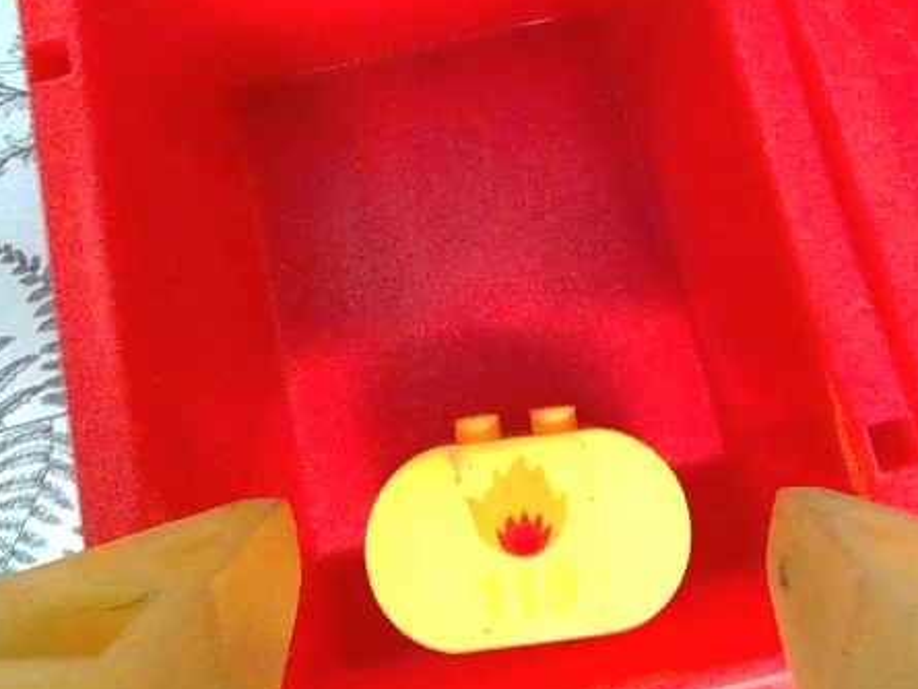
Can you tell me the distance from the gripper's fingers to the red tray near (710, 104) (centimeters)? It's 8.4 cm.
